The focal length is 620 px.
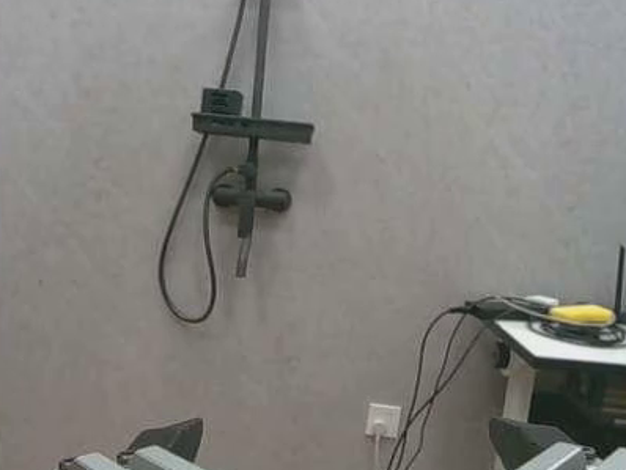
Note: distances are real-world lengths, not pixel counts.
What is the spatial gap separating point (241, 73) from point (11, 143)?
1.904 ft

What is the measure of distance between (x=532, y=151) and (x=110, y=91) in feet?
3.306

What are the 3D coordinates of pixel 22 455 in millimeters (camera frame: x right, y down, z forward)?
(-762, 578, 1586)

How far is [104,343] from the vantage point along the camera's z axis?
155.7 centimetres

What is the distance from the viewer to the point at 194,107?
1498 mm

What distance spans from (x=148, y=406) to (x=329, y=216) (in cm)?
67.1

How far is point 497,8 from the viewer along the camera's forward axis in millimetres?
1468

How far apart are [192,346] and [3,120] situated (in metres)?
0.708

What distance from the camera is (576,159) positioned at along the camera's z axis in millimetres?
1495

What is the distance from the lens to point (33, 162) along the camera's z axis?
1520 mm

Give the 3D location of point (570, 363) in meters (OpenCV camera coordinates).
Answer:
(0.438, 0.220, 1.039)

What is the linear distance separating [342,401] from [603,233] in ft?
2.504

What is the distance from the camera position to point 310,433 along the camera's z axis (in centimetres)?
156.7

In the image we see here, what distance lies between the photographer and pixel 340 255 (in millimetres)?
1527

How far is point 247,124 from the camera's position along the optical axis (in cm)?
139.9

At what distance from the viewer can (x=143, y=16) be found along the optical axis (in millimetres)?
1484

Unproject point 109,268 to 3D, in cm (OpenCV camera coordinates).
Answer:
(-50.3, 8.3, 153.9)

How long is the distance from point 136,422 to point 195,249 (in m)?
0.479
